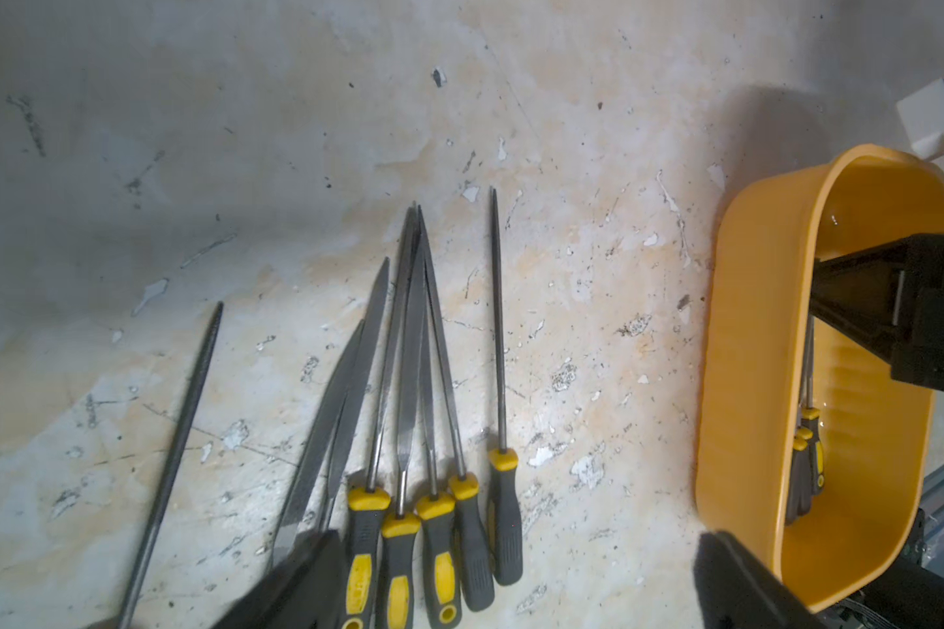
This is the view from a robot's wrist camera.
the black-and-yellow handle at (367, 503) horizontal side vs hand: left
forward distance from the gripper tips along the approach axis to the black-and-yellow handle at (367, 503): 6.5 centimeters
